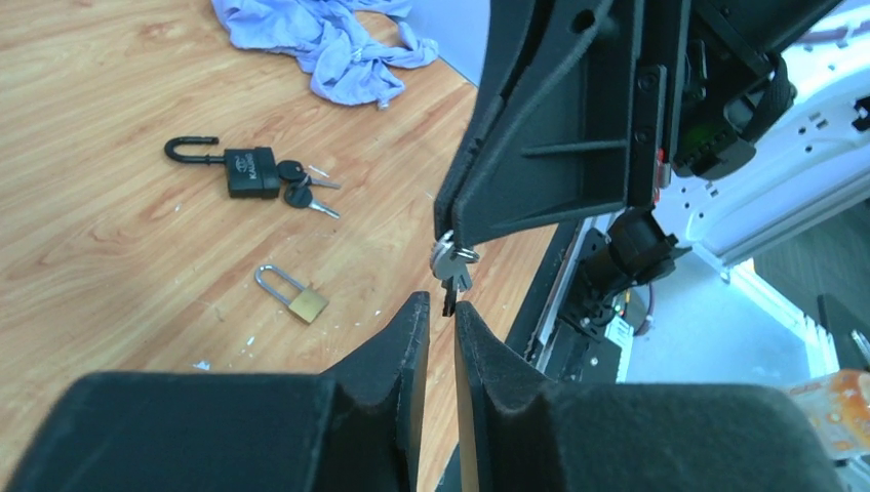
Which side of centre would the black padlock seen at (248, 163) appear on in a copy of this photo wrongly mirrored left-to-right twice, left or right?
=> Left
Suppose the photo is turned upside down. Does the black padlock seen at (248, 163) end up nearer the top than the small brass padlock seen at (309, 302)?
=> No
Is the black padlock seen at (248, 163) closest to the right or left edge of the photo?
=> Left
